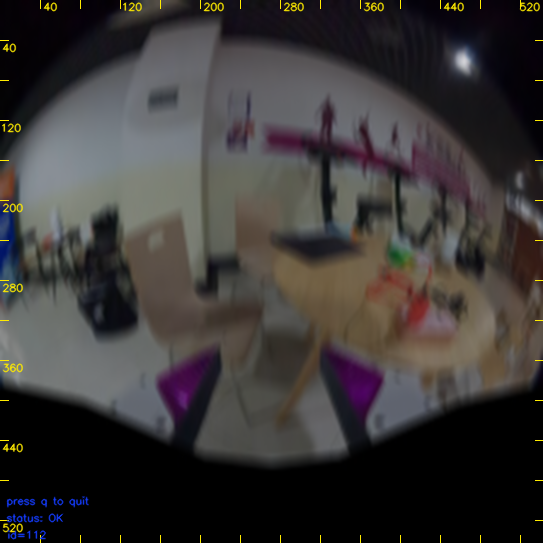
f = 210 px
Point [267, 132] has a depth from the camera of 1.8 m.
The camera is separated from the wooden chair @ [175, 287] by 0.9 m.
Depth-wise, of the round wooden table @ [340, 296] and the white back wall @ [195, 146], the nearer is the round wooden table.
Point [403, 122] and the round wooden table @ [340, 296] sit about 3.1 m from each other.
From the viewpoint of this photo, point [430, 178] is 2.4 m away.
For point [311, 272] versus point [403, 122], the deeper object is point [403, 122].
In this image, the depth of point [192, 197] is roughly 1.5 m.
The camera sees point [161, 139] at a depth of 1.2 m.
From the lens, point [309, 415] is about 0.9 m away.
